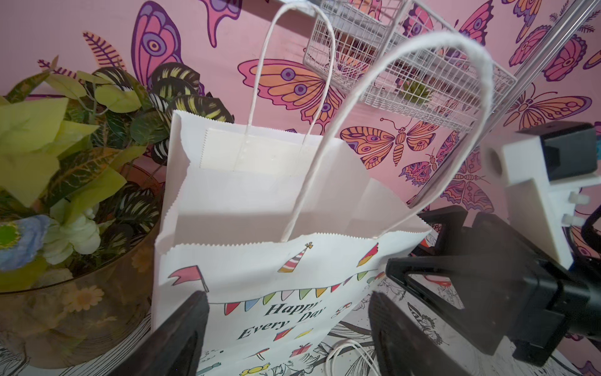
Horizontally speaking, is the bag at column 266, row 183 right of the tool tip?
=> no
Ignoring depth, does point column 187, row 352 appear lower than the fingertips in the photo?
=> yes
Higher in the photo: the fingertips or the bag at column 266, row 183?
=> the bag at column 266, row 183
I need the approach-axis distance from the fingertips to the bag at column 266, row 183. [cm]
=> 15.5
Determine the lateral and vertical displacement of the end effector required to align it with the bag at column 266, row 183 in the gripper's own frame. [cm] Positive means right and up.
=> -2.8, -2.1
